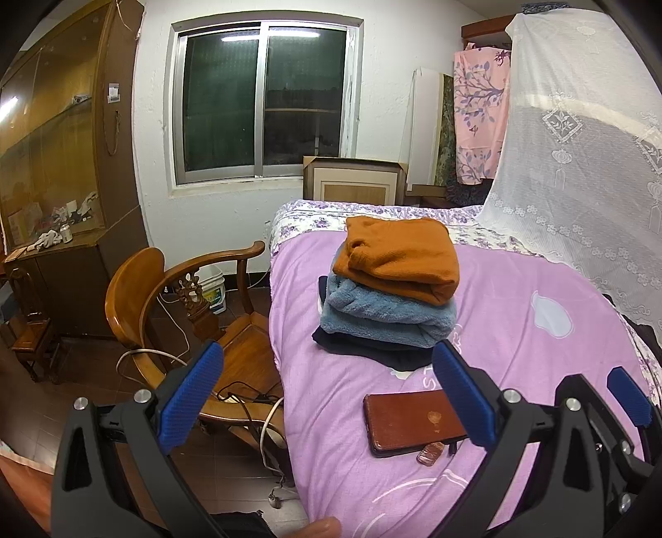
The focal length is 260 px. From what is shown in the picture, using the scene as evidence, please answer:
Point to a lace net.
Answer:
(579, 166)

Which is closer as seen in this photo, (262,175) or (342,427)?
(342,427)

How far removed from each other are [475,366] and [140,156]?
1.78m

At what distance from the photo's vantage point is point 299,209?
0.80 metres

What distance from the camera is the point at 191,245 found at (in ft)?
4.90

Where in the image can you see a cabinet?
(62, 186)

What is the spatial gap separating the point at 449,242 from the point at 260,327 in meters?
0.73

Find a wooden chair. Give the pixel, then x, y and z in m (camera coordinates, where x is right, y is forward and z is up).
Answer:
(199, 331), at (-0.424, 0.748, -0.197)

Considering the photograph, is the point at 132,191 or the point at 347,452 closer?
the point at 347,452

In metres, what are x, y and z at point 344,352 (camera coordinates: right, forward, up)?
(0.023, 0.344, -0.112)

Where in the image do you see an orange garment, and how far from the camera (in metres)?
(397, 259), 0.288 metres

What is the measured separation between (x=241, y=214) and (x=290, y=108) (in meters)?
0.74

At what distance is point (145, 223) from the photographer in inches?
52.05

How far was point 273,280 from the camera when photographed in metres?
0.57

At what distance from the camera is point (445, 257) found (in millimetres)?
280

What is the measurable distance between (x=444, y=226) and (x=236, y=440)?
1031 mm

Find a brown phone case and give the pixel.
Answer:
(414, 422)

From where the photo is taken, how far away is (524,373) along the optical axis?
29.4 cm

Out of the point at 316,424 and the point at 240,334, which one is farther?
the point at 240,334

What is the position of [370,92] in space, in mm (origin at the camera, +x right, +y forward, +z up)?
(256, 1259, 1095)

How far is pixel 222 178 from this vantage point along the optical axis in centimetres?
146.2

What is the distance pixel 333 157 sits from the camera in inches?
55.77

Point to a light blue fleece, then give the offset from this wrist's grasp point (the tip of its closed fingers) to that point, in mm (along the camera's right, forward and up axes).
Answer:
(385,317), offset (68, 165, -19)
